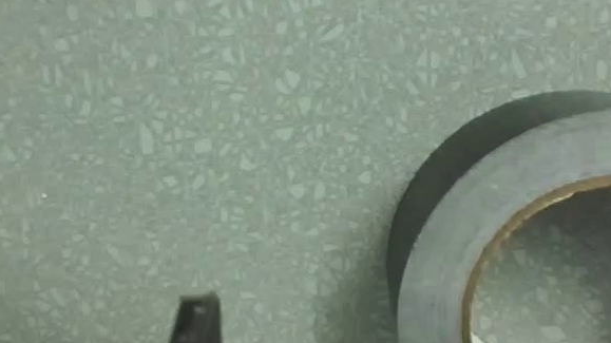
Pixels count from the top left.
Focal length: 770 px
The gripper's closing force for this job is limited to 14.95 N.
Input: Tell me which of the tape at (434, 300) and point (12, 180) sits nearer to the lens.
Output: tape at (434, 300)
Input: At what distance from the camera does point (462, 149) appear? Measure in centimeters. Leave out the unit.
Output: 23.3
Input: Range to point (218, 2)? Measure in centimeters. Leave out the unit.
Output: 25.4
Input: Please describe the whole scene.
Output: A grey roll of tape with a brown cardboard core lies on a pale green-grey surface flecked with lighter chips, and the right edge of the photo cuts it off. A blurry dark shape, probably a gripper tip, pokes in at the bottom edge left of centre. The rest of the surface looks empty.
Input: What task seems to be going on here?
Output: The gripper may be moving in to pick up a roll of tape, though it isn't holding it in this view.
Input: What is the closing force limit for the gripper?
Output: The gripper's closing force is limited to 14.95 N.
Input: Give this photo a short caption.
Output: Roll of tape on a speckled surface
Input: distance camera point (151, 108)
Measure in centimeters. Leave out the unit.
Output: 26.1
